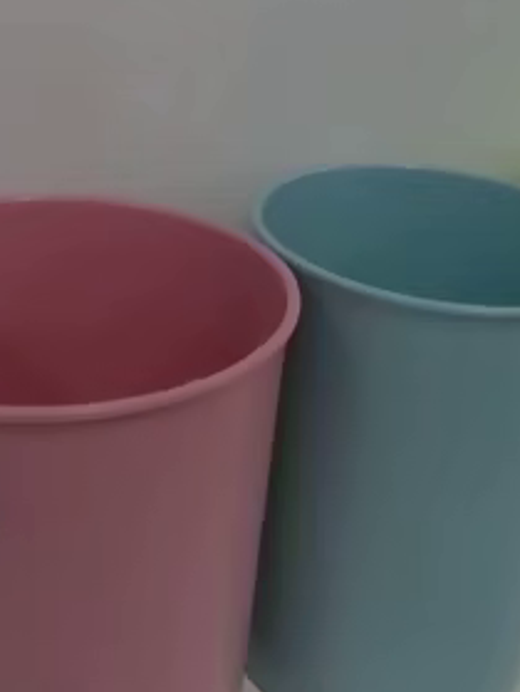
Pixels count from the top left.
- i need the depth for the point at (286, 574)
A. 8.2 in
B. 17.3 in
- B
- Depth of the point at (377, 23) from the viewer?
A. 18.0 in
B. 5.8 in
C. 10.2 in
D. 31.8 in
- A
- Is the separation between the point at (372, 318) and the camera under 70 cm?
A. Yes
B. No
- A
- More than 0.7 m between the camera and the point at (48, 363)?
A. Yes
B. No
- B
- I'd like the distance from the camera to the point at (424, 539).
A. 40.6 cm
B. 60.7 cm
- A
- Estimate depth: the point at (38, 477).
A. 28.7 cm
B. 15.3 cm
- A
